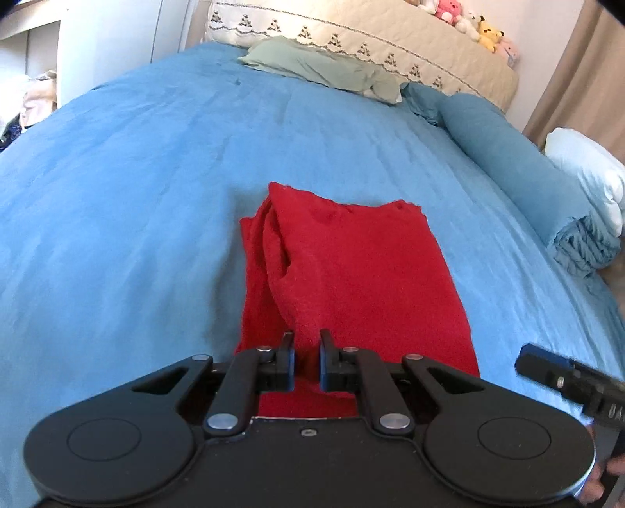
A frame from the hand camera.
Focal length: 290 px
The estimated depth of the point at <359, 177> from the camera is 18 in.
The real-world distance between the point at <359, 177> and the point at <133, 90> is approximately 20 in.
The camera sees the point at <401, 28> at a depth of 41 in.
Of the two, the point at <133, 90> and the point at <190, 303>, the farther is the point at <133, 90>.
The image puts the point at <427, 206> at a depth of 18 in.
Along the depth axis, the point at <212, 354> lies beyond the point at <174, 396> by 5 in.
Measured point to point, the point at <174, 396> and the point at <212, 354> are 5 in apart.
